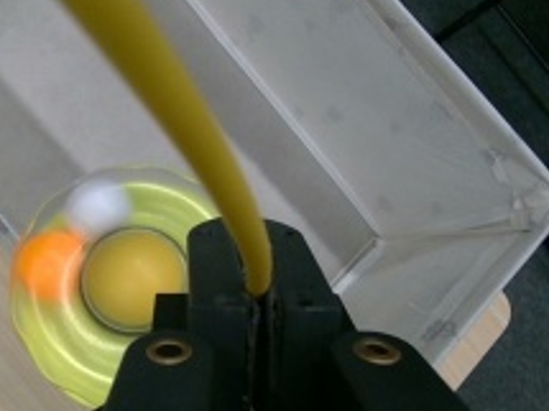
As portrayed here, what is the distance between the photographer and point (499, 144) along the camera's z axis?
0.395m

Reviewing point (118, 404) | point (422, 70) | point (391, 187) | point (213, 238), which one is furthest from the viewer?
point (391, 187)

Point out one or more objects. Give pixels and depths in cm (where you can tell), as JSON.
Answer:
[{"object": "bin", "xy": [366, 116], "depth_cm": 46.7}, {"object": "thin yellow stem", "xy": [146, 54]}]

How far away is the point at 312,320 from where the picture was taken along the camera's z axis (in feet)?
0.270

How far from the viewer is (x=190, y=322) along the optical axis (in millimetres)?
83

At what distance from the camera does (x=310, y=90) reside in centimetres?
49.7

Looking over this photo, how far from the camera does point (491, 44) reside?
5.038ft

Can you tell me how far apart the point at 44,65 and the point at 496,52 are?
4.408ft

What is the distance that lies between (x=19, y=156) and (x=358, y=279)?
317 mm

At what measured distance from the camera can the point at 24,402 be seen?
0.404 meters

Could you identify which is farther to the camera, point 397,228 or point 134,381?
point 397,228

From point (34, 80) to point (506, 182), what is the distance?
0.374 m

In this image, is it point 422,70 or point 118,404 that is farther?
point 422,70

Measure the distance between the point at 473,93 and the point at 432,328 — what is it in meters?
0.152

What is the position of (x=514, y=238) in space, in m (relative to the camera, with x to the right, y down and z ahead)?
(0.154, 0.022, 0.389)

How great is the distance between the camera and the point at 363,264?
1.745 ft

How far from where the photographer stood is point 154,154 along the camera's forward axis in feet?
1.577

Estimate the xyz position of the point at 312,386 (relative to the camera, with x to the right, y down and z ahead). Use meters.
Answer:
(0.005, 0.027, 0.083)
